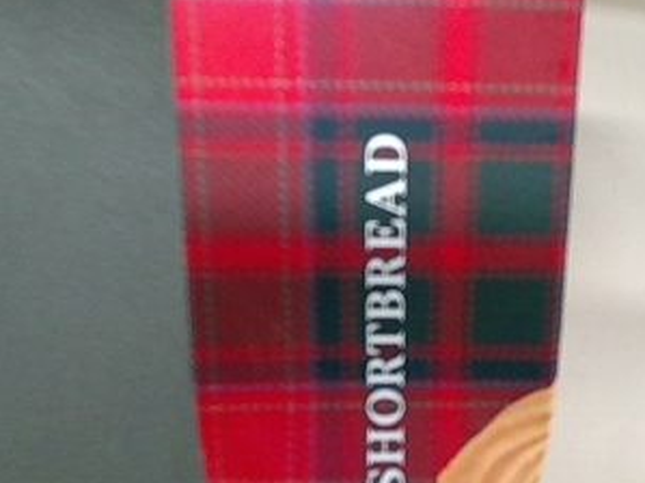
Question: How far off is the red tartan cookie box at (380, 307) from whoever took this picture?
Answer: approx. 8.5 cm

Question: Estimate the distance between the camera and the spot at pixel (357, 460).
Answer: approx. 8.8 cm

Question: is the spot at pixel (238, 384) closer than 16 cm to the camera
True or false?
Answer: true

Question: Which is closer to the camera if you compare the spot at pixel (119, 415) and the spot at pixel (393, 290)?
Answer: the spot at pixel (393, 290)

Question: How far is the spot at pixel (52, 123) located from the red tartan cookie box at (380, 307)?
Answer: approx. 22.6 cm

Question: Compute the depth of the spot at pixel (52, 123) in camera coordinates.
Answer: approx. 28.7 cm

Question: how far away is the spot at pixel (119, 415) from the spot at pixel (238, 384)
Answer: approx. 21.6 cm

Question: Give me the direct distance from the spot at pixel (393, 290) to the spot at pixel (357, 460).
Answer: approx. 1.9 cm

